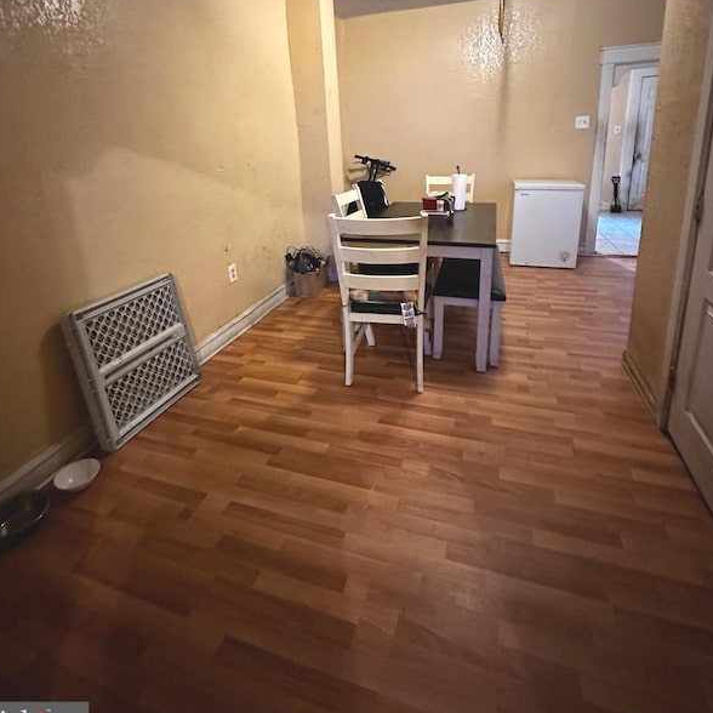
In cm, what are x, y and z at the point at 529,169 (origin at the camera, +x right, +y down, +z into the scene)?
(168, -182, 455)

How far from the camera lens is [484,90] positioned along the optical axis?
4400 millimetres

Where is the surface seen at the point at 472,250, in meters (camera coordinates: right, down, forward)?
(0.56, -0.52, 2.28)

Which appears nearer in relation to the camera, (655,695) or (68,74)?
(655,695)

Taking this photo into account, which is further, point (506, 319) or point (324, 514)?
point (506, 319)

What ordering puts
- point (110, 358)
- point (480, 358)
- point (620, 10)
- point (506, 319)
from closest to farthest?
point (110, 358)
point (480, 358)
point (506, 319)
point (620, 10)

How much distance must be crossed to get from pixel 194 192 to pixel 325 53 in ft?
6.17

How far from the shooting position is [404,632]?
124 cm

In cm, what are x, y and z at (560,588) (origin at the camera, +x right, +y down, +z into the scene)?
(58, 66, 134)

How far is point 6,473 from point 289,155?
3.01m

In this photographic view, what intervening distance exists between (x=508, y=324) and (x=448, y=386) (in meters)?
1.00

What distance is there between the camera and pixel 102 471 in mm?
1905

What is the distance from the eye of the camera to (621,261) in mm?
4532

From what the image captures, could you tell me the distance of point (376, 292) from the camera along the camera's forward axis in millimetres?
2384

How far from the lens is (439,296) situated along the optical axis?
8.17ft

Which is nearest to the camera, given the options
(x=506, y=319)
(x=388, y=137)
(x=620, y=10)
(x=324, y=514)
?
(x=324, y=514)

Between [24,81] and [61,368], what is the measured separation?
107 centimetres

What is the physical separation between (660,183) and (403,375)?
58.0 inches

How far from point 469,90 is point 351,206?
2.24m

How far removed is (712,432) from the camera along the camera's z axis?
1.58 m

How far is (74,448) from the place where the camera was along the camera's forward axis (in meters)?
1.98

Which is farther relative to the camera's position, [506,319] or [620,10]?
[620,10]

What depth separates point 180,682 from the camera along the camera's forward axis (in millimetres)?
1146
